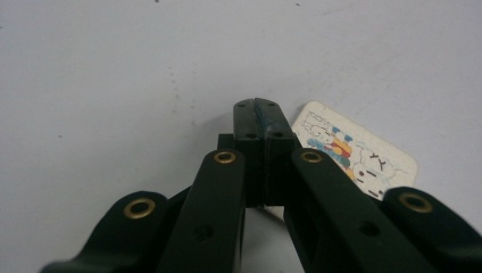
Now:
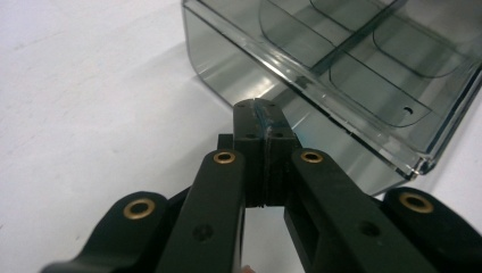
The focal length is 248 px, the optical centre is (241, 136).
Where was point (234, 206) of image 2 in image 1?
on the gripper
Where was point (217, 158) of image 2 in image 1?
on the gripper
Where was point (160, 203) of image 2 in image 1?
on the gripper
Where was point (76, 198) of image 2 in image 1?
[422, 172]
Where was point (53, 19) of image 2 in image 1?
out of view
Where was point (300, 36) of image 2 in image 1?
out of view
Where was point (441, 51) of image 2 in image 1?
out of view
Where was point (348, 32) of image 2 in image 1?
out of view
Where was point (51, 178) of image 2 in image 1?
[395, 147]
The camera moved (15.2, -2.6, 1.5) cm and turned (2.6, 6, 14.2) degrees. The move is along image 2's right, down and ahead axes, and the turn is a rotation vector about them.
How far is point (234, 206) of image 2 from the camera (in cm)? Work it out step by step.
Same point in image 1: it moves with the camera, so can't triangulate
Depth ≈ 5.9 cm
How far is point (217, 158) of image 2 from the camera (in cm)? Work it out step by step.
Same point in image 1: it moves with the camera, so can't triangulate
Depth ≈ 7.8 cm
